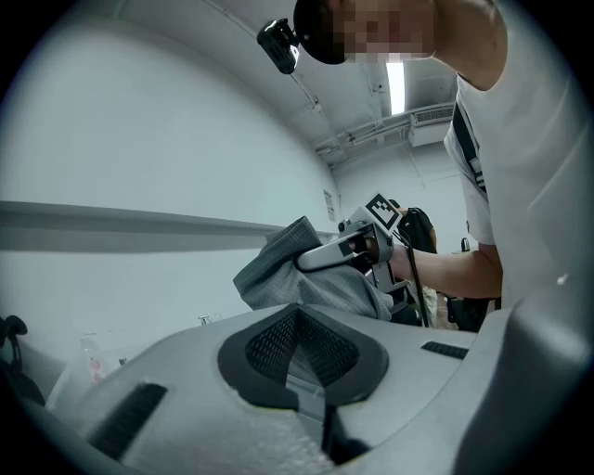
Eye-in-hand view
* **the garment @ <295, 272> z distance from camera:** 0.172 m
